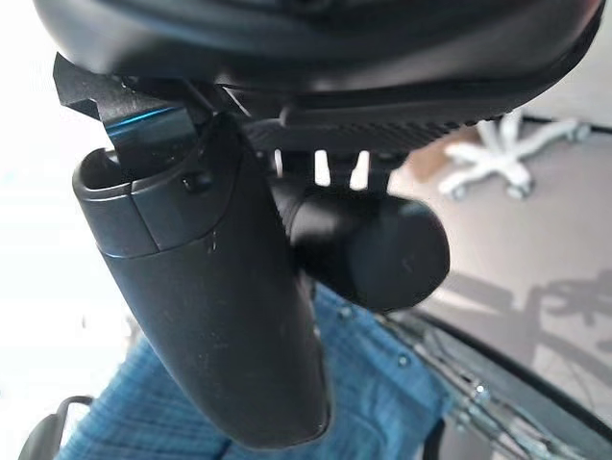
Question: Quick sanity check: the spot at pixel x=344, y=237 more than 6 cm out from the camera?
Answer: yes

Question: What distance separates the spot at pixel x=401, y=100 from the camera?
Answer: It's 6.4 cm away.

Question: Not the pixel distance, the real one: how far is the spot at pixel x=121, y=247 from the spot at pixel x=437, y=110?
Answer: Estimated: 7.8 cm.

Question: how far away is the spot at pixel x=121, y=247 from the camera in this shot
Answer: 6.7 cm, roughly.

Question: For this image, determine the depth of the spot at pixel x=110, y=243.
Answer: About 6.8 cm.

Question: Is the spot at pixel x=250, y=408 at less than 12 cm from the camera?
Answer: yes

